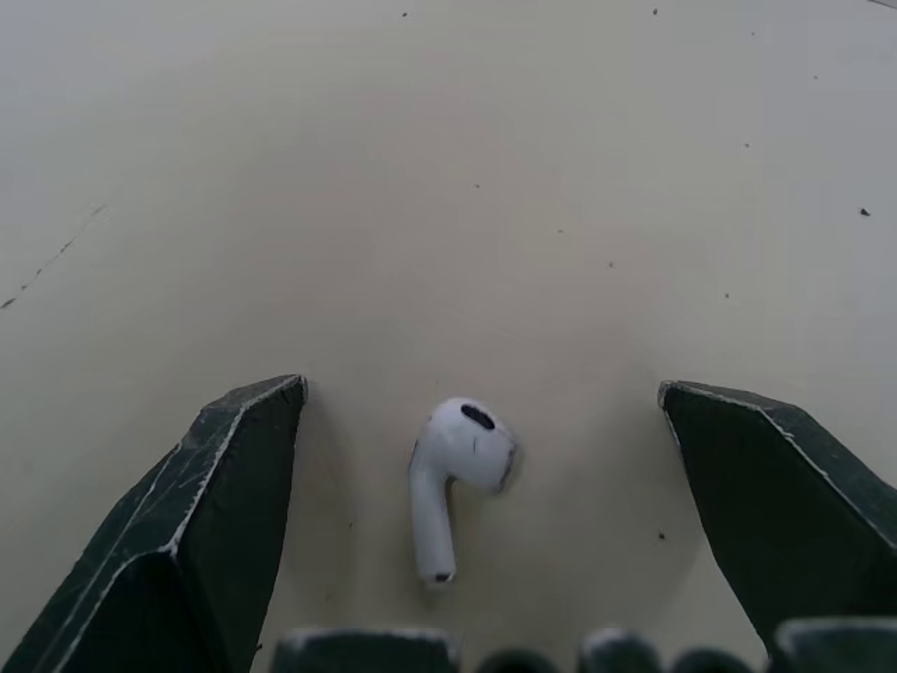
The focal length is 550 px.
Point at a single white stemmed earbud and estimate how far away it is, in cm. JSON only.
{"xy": [459, 470], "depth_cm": 9.6}
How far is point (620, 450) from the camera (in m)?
0.101
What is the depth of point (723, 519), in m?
0.083
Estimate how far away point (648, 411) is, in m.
0.105
